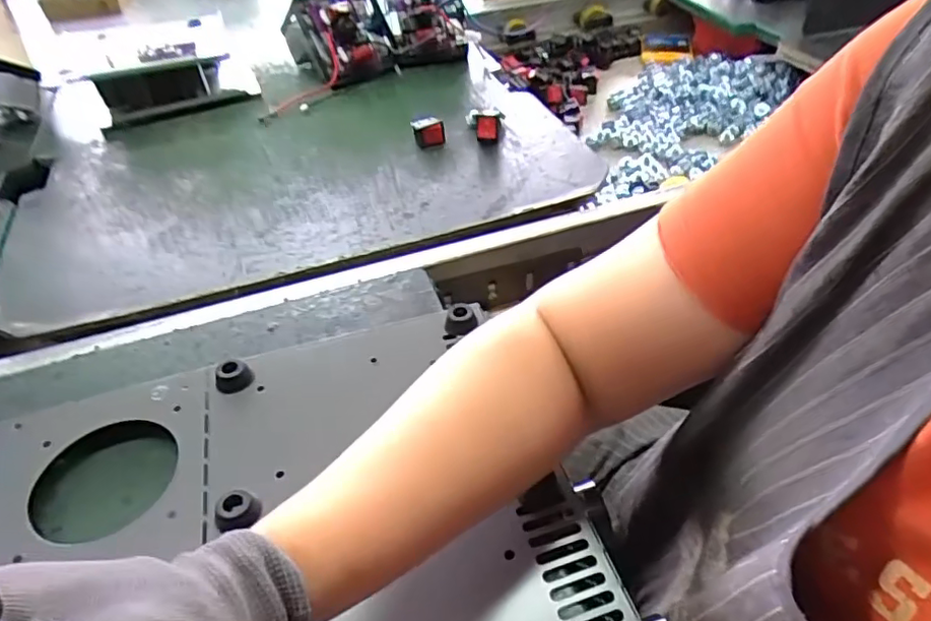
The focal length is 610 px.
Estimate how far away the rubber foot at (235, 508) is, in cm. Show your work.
Opposite edges: (214, 511), (262, 511)
True span ≈ 2.7 cm
Span in pixels = 262 - 214 = 48 px
Distance = focal length · true span / span in pixels = 610 · 2.7 / 48 = 34.3 cm
